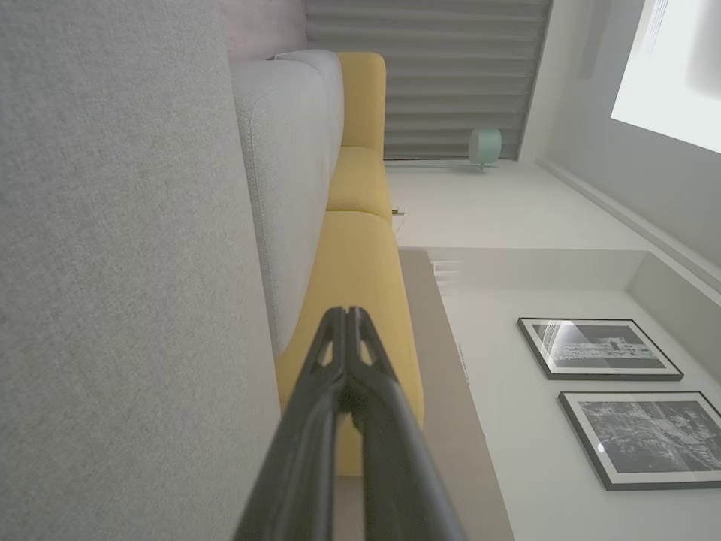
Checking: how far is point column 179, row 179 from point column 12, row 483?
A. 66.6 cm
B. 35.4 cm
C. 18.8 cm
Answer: C
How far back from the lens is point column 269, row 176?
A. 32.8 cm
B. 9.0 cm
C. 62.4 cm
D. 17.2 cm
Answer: C
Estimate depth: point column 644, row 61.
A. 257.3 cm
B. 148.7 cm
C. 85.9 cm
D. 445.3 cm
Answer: A
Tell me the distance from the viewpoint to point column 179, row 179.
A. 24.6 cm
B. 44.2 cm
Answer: A
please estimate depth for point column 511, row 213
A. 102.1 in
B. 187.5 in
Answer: A
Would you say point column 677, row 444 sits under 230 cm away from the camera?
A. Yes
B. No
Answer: A
